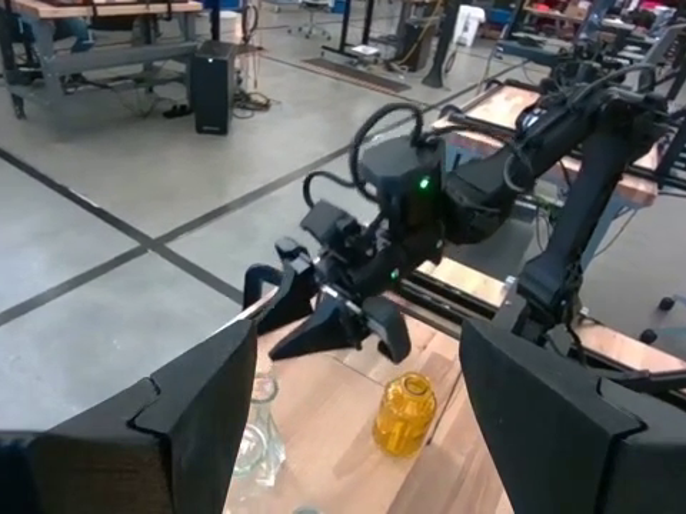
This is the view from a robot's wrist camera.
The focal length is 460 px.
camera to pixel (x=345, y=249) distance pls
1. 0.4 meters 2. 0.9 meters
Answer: 1.
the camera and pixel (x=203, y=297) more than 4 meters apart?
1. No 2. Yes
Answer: 1.
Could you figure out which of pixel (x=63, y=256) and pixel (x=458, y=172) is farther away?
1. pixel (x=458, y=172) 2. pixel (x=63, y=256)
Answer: 2.
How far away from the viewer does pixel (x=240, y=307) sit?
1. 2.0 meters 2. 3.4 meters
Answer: 1.
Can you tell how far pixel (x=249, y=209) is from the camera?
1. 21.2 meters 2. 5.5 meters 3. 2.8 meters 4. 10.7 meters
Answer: 3.
